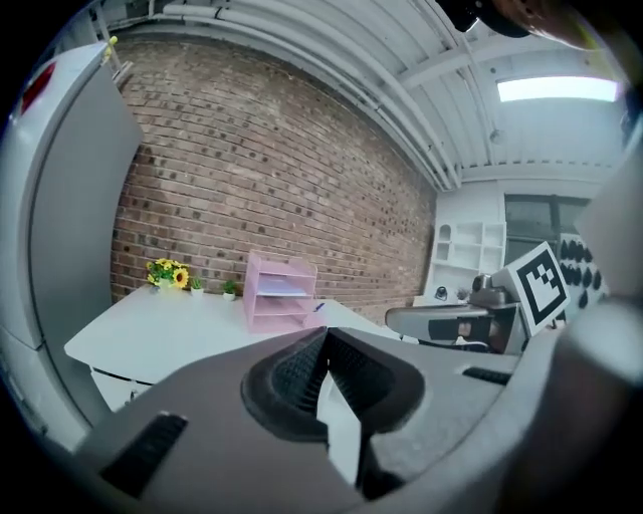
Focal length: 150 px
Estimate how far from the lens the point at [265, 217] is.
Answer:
About 0.83 m from the camera.
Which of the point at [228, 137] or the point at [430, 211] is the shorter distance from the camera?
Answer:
The point at [228, 137] is closer to the camera.
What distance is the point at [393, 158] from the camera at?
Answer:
It's 1.44 m away.
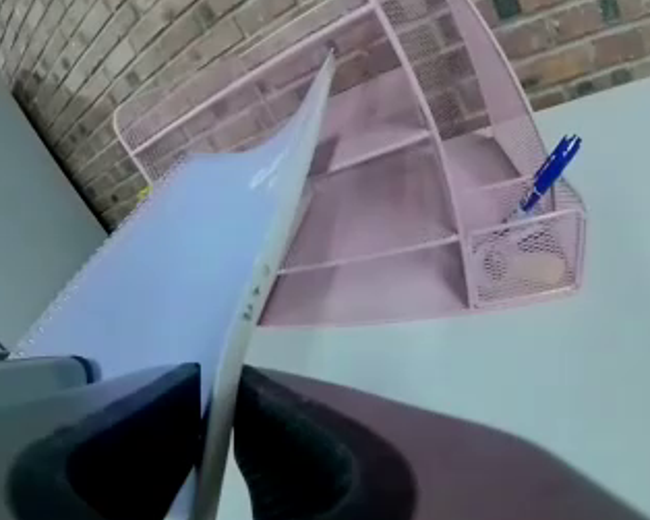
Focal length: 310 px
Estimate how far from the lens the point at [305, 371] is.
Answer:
About 0.30 m from the camera.
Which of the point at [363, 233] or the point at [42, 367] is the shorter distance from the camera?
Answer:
The point at [42, 367] is closer to the camera.
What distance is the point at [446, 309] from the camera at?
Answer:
It's 0.29 m away.
